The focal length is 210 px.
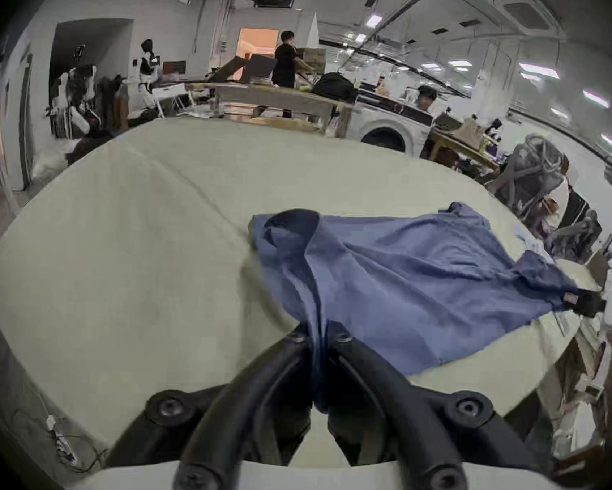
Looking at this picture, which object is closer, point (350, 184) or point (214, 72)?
point (350, 184)

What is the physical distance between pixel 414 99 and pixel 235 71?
4.206 ft

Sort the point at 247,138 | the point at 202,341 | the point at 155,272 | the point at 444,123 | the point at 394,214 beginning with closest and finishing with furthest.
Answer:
the point at 202,341, the point at 155,272, the point at 394,214, the point at 247,138, the point at 444,123

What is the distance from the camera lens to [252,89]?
865 millimetres

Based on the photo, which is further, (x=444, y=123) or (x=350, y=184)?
(x=444, y=123)

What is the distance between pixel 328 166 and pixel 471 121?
5.086 ft

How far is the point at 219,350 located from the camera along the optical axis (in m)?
0.173

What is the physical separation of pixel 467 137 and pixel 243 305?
6.113ft

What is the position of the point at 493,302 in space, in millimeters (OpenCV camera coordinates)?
(260, 87, 201)

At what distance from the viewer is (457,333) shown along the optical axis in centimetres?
17.2

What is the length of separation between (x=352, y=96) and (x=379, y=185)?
922mm

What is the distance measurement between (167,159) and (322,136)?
693 mm

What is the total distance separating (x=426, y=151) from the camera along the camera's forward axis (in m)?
1.337

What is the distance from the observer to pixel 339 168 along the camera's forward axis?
558 mm

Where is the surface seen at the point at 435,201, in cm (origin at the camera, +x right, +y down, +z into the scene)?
(40.0, -13.3, 54.5)

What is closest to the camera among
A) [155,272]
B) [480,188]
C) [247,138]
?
[155,272]

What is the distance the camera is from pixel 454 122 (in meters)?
1.276

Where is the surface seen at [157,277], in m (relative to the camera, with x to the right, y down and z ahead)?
(-0.182, 0.042, 0.209)

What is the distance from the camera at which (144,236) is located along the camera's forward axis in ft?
0.809

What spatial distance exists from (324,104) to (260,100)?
372mm

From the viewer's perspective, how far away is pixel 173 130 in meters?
0.633

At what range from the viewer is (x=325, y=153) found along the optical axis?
0.658 metres

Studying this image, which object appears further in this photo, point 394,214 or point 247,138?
point 247,138
